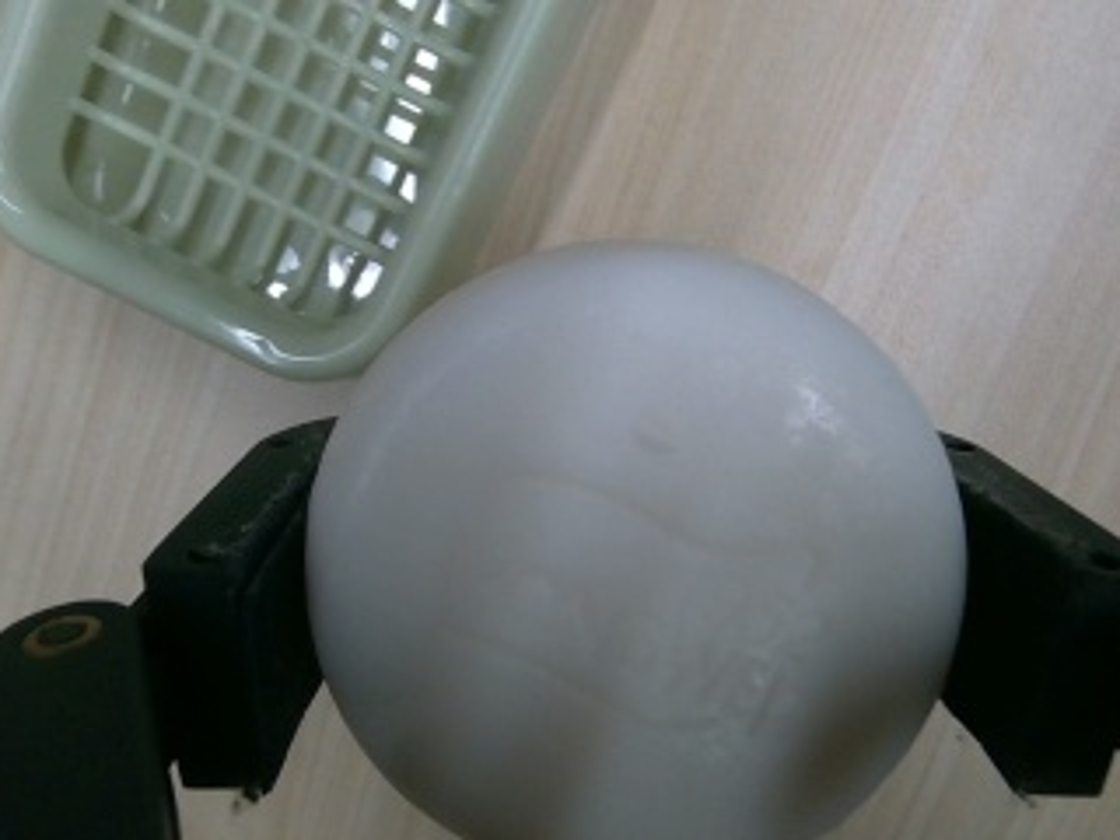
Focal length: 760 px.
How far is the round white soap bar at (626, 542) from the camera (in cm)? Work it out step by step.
True span ≈ 6.3 cm
Opposite edges: (309, 542), (960, 542)
Apparent span = 960 - 309 = 651 px
Distance from the camera = focal length * true span / apparent span = 760 * 6.3 / 651 = 7.4 cm
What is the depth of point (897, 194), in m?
0.15
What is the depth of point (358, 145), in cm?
14.4
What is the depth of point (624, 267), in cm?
7.1
